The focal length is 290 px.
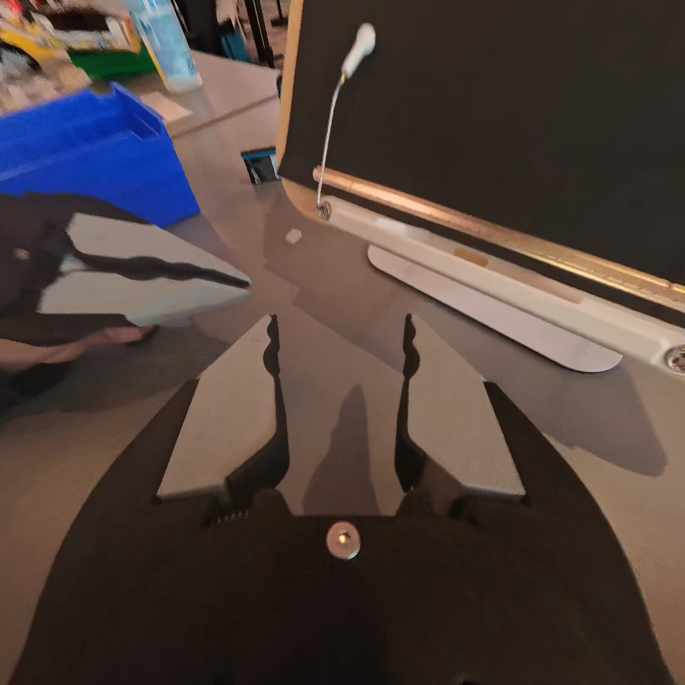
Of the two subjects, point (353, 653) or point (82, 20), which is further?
point (82, 20)

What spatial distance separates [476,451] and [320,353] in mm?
178

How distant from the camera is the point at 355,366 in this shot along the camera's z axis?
0.750 feet

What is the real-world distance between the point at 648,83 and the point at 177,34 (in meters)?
0.863

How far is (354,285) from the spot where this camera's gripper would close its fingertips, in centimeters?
13.2

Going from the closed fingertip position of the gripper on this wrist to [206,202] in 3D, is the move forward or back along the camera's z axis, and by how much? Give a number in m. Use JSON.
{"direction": "forward", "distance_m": 0.238}

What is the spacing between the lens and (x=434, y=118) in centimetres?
15.2

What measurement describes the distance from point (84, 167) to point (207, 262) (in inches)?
9.11

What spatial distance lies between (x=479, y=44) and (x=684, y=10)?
6.8 centimetres

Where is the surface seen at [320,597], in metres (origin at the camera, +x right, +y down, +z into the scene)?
(-0.003, 0.038, 0.043)

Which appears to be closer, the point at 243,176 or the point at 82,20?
the point at 243,176

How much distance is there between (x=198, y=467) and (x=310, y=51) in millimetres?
242

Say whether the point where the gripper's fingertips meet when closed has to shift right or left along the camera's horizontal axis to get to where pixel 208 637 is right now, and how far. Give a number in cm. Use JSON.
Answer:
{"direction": "left", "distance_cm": 1.8}

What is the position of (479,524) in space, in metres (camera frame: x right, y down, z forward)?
(0.027, 0.035, 0.056)

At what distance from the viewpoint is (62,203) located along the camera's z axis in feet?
0.543

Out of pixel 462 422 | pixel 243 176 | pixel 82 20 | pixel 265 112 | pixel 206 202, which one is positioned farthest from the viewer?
pixel 82 20

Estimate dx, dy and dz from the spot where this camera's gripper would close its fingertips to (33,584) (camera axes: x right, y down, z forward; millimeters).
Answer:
(-181, 157, 16)

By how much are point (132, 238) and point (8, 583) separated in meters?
0.217

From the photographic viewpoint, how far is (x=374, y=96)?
0.166 metres

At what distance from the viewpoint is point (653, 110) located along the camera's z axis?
0.109 metres

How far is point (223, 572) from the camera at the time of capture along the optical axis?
0.046 metres

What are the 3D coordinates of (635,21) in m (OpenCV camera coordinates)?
(0.108, -0.118, 0.106)

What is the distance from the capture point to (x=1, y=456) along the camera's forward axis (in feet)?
0.705

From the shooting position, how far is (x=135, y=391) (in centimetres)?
23.5

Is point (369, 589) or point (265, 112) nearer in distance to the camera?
point (369, 589)

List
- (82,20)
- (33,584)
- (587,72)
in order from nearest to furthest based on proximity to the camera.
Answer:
1. (587,72)
2. (33,584)
3. (82,20)

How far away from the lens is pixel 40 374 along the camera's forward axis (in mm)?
244
